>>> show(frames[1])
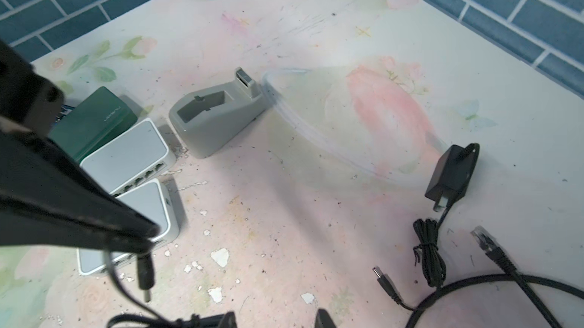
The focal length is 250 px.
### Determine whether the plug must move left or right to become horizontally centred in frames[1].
right

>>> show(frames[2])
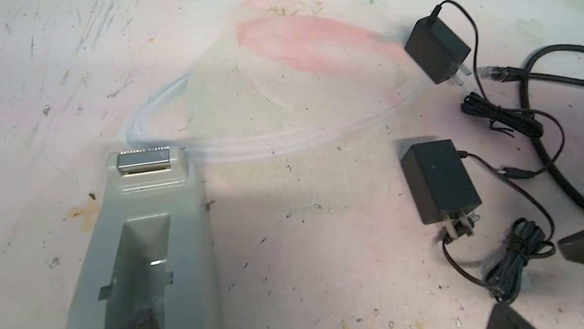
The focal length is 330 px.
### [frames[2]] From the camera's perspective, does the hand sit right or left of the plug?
left

